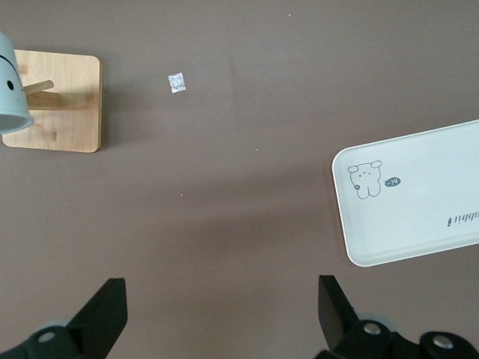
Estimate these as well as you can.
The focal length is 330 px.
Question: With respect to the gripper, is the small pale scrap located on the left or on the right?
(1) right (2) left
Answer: (2)

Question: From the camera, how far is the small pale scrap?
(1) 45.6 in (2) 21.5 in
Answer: (2)

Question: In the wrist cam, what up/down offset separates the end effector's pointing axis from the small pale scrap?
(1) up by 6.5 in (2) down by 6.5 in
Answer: (1)

